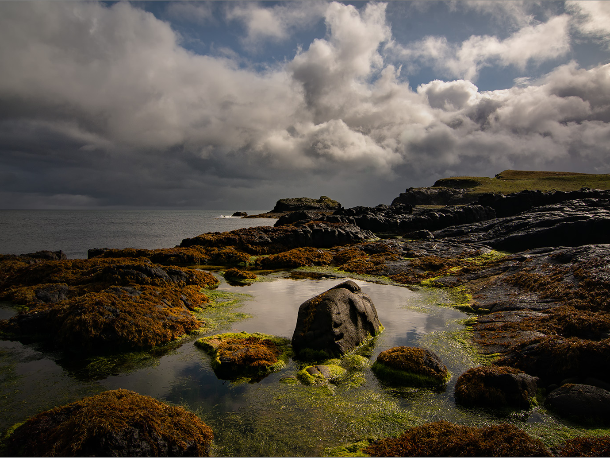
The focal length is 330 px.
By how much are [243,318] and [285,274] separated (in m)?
9.82

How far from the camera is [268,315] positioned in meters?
13.7

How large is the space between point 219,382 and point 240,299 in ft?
27.4

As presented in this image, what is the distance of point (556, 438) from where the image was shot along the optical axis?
6284 millimetres

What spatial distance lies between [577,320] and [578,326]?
308 millimetres

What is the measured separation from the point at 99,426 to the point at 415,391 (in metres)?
6.60

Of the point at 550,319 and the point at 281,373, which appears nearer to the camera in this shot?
the point at 281,373

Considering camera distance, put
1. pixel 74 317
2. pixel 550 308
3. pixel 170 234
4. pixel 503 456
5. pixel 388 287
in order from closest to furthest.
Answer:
pixel 503 456 < pixel 74 317 < pixel 550 308 < pixel 388 287 < pixel 170 234

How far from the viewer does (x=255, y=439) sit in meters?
6.17

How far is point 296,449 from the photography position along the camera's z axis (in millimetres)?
6006

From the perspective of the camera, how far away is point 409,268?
22893mm

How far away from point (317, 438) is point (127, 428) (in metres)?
3.38

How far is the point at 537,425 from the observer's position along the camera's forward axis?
22.0 ft

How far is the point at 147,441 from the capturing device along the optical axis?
544 cm

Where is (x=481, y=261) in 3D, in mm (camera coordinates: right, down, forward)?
(12673, 2377, 24584)

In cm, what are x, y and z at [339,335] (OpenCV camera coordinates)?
(103, 323, 1010)

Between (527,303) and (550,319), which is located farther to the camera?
(527,303)

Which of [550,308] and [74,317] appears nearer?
[74,317]

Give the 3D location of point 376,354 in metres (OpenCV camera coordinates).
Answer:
(2.12, 3.76, 10.02)

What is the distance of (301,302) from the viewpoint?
1554cm

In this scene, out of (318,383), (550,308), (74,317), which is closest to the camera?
(318,383)

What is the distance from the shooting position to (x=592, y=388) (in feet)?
23.7

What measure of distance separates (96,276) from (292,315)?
10047 mm
